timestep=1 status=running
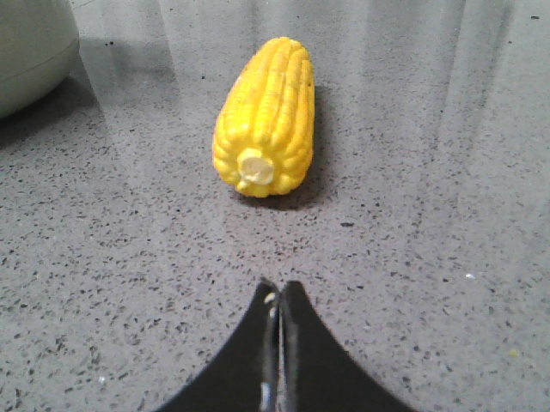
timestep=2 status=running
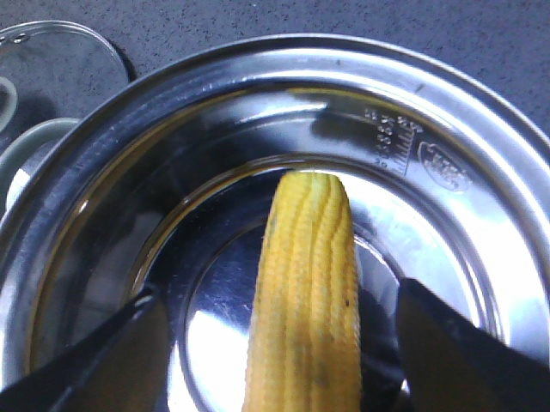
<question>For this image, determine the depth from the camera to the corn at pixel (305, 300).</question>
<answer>The depth is 0.172 meters.</answer>
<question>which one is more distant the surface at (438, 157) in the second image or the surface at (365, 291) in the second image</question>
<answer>It's the surface at (365, 291) in the second image.</answer>
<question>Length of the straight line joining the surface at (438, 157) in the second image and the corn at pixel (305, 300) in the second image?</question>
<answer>About 0.085 meters apart.</answer>
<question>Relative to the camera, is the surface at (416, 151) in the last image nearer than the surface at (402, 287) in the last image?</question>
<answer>no</answer>
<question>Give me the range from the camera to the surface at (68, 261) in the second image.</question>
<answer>That's 0.193 meters.</answer>
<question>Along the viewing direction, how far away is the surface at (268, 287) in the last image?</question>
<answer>0.178 meters.</answer>
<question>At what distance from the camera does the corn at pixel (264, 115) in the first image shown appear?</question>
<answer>0.198 meters or so.</answer>
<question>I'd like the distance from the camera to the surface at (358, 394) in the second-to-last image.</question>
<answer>Roughly 0.066 meters.</answer>
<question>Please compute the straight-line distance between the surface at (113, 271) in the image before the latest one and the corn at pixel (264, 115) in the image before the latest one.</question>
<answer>Just about 0.098 meters.</answer>
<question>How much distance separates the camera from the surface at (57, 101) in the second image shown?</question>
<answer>Somewhere near 0.387 meters.</answer>
